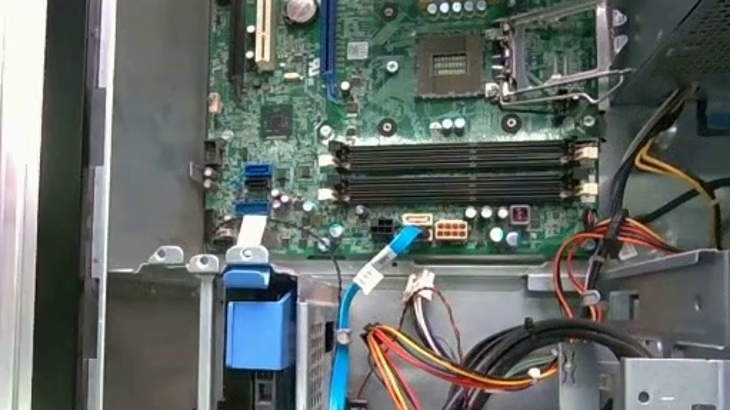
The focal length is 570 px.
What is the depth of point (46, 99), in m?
0.22
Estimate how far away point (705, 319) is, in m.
0.20
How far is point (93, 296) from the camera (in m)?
0.22
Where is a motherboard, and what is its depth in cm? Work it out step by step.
Location: (403, 79)
Endpoints: (209, 97), (599, 97)
Span in pixels = 599 − 209 = 390 px
Real span ≈ 24.1 cm
Distance = focal length × real span ÷ span in pixels = 570 × 24.1 ÷ 390 = 35.2 cm
